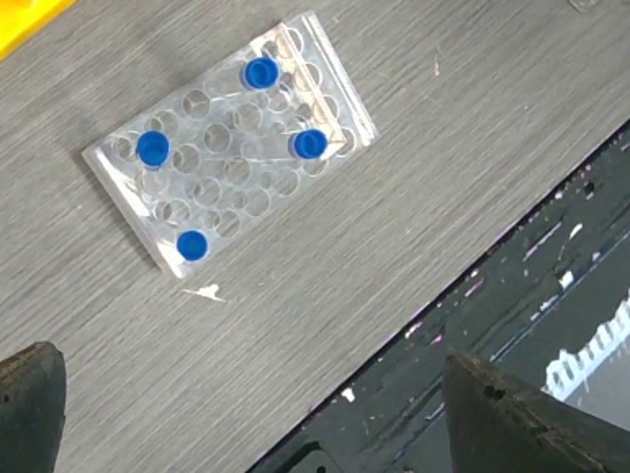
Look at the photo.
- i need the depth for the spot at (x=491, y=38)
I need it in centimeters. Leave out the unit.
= 45.1
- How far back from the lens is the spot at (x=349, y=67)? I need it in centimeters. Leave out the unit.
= 40.9
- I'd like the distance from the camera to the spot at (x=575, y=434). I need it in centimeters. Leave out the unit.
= 9.6
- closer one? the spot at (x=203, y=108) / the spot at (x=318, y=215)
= spot at (x=203, y=108)
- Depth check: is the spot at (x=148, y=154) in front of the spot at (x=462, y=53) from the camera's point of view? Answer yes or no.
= yes
